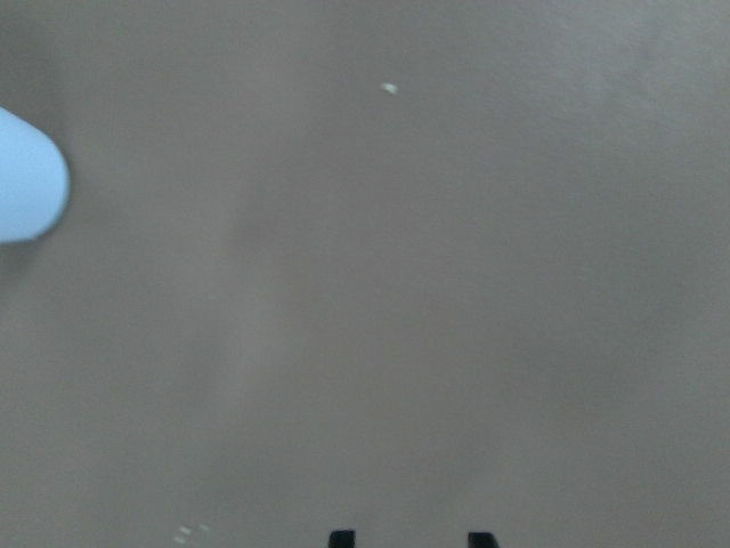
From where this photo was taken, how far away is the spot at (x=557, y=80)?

Roughly 239 mm from the viewpoint.

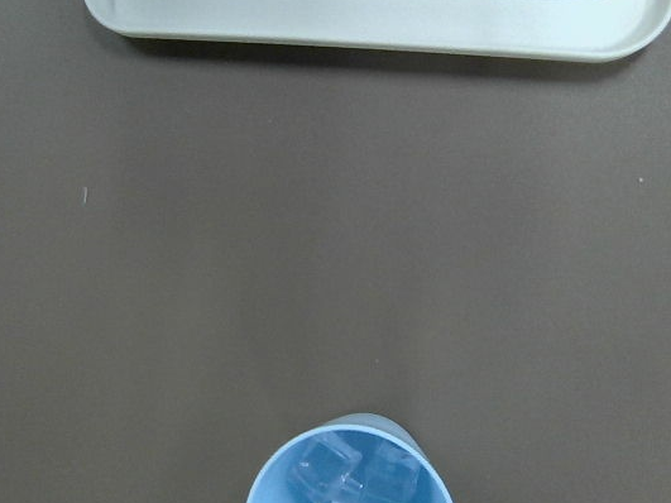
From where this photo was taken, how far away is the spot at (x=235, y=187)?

Roughly 309 mm from the viewpoint.

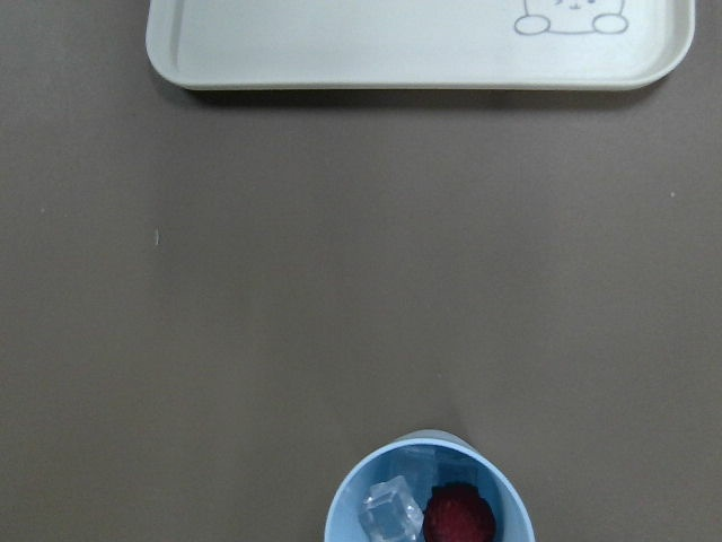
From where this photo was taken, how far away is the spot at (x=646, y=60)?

Roughly 276 mm from the viewpoint.

